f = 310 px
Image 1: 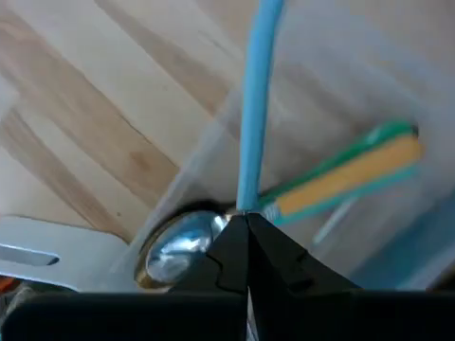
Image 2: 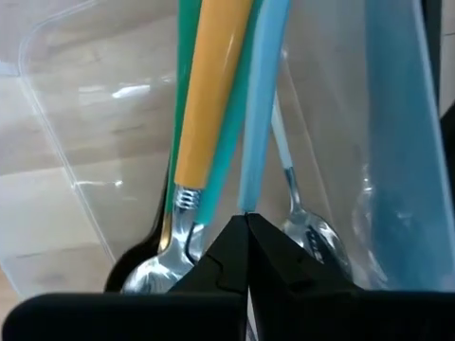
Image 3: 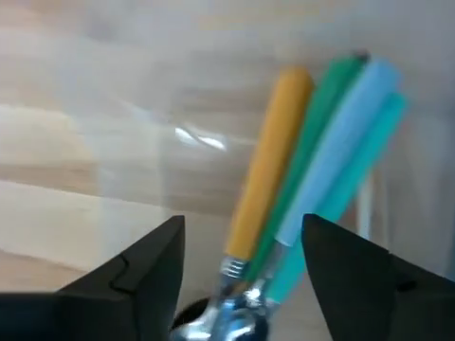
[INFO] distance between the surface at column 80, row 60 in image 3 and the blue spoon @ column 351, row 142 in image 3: 14.8 centimeters
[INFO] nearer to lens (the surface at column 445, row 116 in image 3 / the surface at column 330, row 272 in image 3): the surface at column 330, row 272 in image 3
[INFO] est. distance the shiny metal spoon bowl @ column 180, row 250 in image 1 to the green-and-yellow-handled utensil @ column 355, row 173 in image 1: 12.4 centimeters
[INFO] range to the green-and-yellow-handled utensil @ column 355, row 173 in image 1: 19.9 centimeters
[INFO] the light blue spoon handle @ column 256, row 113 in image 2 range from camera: 11.8 centimeters
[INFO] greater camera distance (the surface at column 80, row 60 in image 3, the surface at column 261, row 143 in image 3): the surface at column 80, row 60 in image 3
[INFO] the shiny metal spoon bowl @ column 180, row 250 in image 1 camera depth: 20.1 centimeters
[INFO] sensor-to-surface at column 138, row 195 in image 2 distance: 15.9 centimeters
